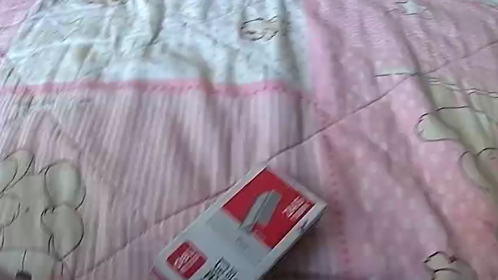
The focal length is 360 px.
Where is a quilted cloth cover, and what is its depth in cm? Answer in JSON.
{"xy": [400, 124], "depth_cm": 20.3}
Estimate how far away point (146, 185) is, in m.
0.175
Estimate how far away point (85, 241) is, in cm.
15.9
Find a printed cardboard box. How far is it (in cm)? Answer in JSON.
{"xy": [241, 245], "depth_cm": 15.4}
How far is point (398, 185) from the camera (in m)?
0.183
